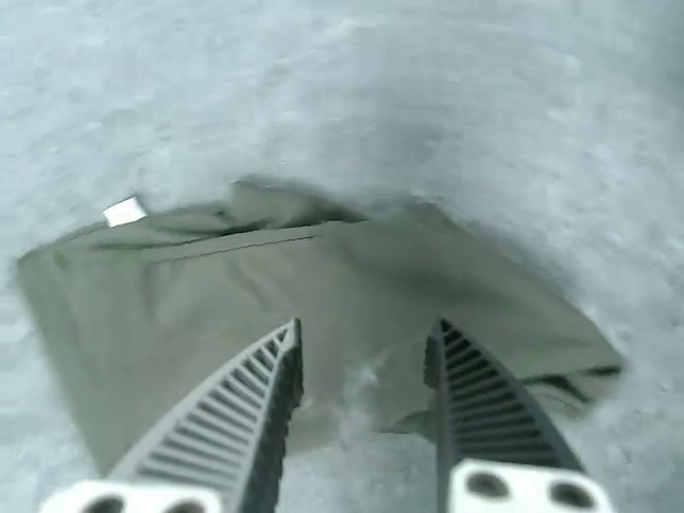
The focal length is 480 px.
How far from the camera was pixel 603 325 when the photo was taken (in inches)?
11.54

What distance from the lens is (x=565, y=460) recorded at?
82mm

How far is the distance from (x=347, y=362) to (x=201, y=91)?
194 mm

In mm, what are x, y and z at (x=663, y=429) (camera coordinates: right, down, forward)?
(192, 102, 286)

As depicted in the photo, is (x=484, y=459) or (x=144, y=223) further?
(x=144, y=223)

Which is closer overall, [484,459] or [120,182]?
[484,459]

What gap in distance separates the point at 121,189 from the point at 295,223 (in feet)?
0.363

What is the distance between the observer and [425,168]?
303mm

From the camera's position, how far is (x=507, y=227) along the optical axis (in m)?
0.298

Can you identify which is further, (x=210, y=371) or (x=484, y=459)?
(x=210, y=371)

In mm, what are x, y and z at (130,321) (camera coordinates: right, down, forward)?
(-127, 39, 295)

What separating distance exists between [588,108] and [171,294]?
28.4 cm

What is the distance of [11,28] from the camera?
1.031ft

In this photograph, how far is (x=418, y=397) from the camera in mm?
289

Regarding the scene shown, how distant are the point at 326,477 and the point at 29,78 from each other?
0.312m

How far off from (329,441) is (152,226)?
17.0 cm

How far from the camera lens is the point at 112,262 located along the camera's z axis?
298 millimetres

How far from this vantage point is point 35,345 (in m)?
0.293

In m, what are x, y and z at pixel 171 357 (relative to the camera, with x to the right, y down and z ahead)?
(-0.102, 0.060, 0.293)

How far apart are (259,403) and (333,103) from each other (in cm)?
24.5

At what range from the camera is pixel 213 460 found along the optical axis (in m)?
0.083
